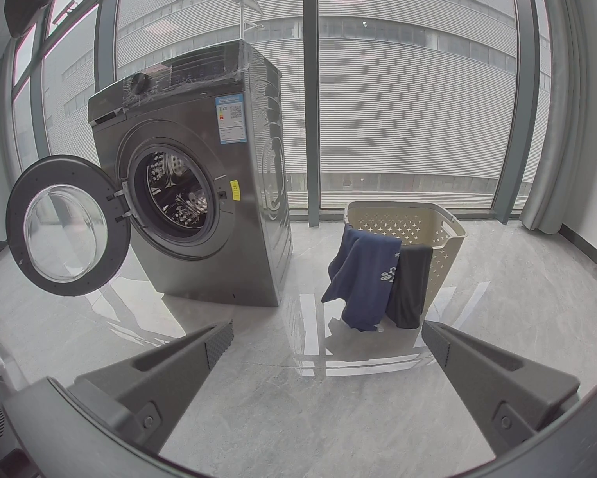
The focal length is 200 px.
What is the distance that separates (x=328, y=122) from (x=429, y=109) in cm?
65.0

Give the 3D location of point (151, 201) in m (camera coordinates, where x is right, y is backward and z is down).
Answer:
(-0.535, -0.647, -0.125)

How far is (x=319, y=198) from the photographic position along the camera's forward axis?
4.004 ft

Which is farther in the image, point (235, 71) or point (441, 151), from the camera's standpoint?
point (441, 151)

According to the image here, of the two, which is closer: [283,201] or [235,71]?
[235,71]

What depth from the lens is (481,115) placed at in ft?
2.87

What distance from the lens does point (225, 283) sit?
718 millimetres

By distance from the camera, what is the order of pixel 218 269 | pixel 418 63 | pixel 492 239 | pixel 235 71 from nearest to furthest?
pixel 235 71 → pixel 218 269 → pixel 418 63 → pixel 492 239

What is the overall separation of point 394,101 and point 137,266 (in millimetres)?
1782

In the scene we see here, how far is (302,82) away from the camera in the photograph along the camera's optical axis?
3.024 feet

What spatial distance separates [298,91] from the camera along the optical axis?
3.125 feet

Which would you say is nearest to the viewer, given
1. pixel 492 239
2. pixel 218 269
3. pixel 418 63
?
pixel 218 269

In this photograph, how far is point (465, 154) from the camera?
1046mm

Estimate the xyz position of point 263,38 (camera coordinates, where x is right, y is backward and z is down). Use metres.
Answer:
(-0.231, -0.806, -1.089)

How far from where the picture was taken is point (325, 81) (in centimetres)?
93.2

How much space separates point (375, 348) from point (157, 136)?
0.91 metres

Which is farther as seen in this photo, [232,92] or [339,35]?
[339,35]

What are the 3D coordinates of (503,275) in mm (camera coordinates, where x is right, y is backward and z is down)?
(1031, -721, 216)

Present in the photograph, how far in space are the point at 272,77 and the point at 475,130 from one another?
4.467ft

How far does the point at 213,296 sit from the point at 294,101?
1.06 m

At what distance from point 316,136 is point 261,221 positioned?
676 mm

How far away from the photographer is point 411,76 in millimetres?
839

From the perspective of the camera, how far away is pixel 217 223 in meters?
0.58
